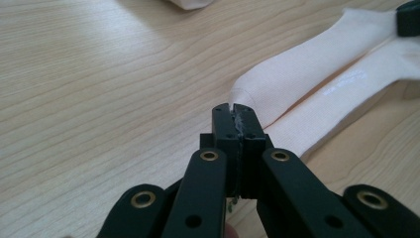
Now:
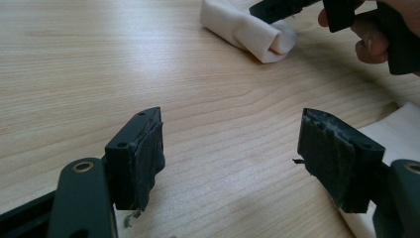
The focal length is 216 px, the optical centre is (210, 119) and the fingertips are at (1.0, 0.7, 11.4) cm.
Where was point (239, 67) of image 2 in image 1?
[158, 22]
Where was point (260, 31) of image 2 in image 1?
out of view
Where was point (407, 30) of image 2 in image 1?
out of view
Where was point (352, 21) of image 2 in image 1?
out of view
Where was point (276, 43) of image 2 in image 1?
out of view
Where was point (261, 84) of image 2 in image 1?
[182, 37]
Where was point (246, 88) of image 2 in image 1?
[164, 44]
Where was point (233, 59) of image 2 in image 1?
[152, 13]
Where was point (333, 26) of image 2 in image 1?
out of view
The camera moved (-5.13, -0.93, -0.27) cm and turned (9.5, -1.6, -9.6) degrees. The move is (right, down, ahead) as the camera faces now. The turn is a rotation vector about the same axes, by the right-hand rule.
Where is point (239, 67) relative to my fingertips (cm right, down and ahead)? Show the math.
Same point in image 1: (158, 22)
Lens distortion: small
Without the rotation = (158, 22) rotated by (-9.5, 1.6, 9.6) degrees = (180, 56)
Disparity in x = 180 - 239 = -59 px
Pixels from centre = 180 - 210 = -30 px
Depth = (focal length * move right - pixels from centre * move ahead) / disparity = (216 * (-5.13) - (-30) * (-0.27)) / (-59) = (-1108.08 - 8.1) / (-59) = -1116.18 / (-59) = 18.9 cm
Right of the camera = (x - centre x) * depth / focal length = (239 - 210) * 18.9 / 216 = 2.5 cm
Down from the camera = (y - centre y) * depth / focal length = (67 - 119) * 18.9 / 216 = -4.5 cm
Offset = (right, down, depth) - fingertips = (2.5, -4.5, 18.9) - (1.0, 0.7, 11.4) = (1.5, -5.2, 7.5) cm
Would closing now pinch that exact spot? no
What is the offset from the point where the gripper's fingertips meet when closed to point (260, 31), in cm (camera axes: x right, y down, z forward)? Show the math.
Same point in image 1: out of view, so can't triangulate
Depth by eye ~ 17.9 cm
Right of the camera = (x - centre x) * depth / focal length = (260 - 210) * 17.9 / 216 = 4.1 cm
Down from the camera = (y - centre y) * depth / focal length = (31 - 119) * 17.9 / 216 = -7.3 cm
Offset = (right, down, depth) - fingertips = (4.1, -7.3, 17.9) - (1.0, 0.7, 11.4) = (3.1, -8.0, 6.5) cm
Would closing now pinch that exact spot? no
